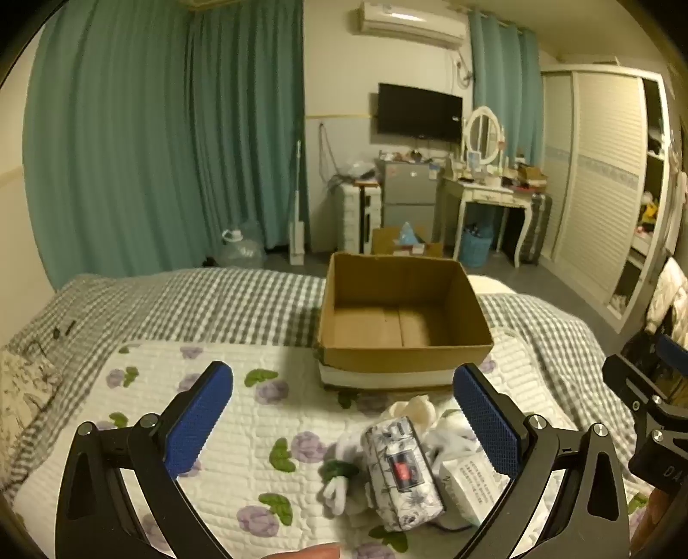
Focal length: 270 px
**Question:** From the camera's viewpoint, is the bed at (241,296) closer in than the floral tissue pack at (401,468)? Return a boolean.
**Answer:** false

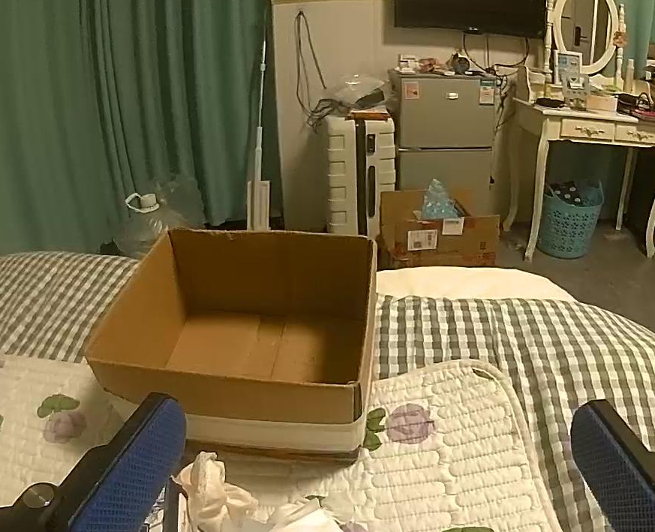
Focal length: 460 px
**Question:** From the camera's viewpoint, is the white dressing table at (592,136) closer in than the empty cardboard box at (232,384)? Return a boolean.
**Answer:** false

